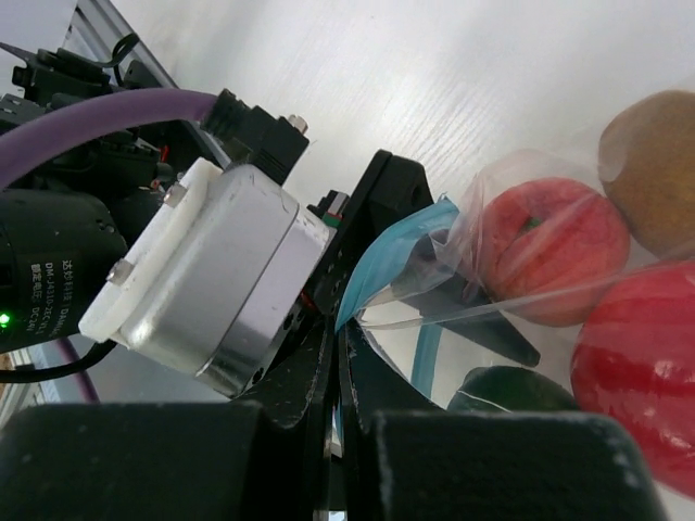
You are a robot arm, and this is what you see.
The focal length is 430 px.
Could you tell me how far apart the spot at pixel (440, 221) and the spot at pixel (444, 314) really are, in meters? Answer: The distance is about 0.057 meters.
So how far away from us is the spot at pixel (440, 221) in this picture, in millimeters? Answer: Depth: 159 millimeters.
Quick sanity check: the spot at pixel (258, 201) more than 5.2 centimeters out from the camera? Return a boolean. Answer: true
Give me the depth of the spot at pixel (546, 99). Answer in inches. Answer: Roughly 9.3 inches from the viewpoint.
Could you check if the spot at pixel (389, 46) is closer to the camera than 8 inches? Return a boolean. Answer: false
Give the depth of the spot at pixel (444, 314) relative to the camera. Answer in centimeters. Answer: Approximately 19.9 centimeters.
